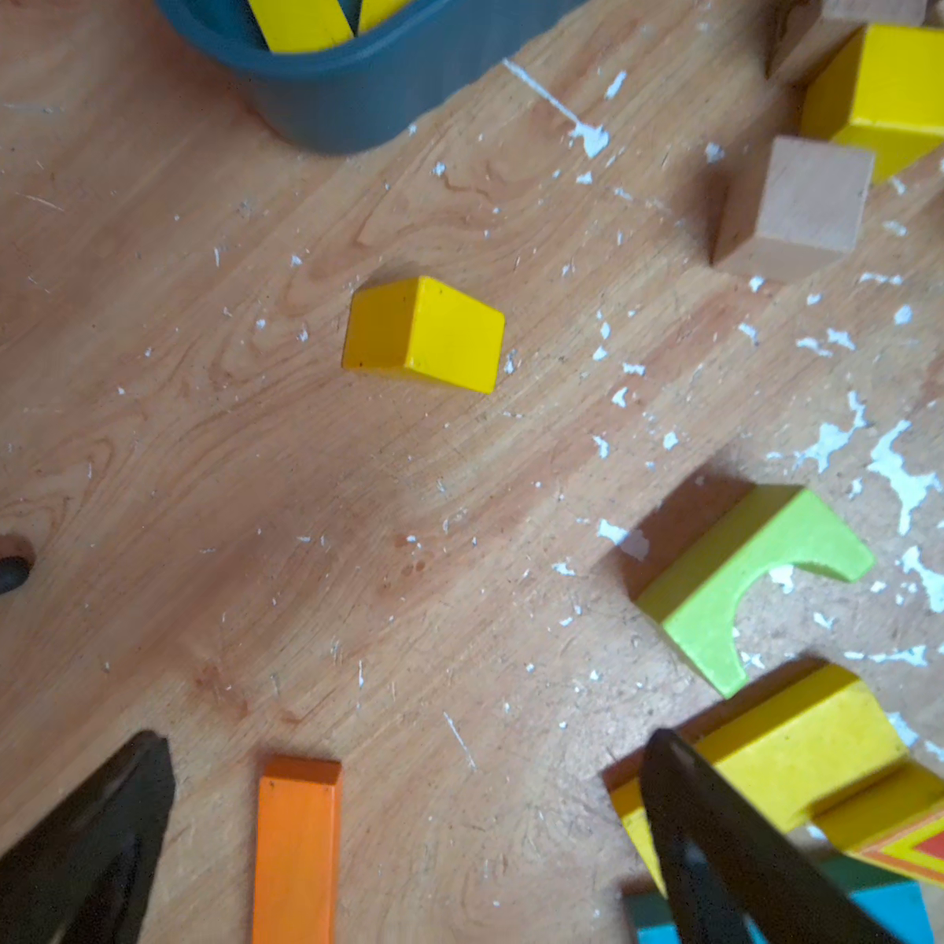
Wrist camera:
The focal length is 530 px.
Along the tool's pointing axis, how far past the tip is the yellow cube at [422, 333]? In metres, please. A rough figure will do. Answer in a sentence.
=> The forward offset of the yellow cube at [422, 333] from the gripper's fingertips along the gripper's axis is 0.11 metres.
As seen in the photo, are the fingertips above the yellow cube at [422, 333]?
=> No.
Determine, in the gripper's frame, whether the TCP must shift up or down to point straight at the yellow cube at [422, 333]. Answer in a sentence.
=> In the gripper's frame, pointing straight at the yellow cube at [422, 333] requires the gripper to move up.
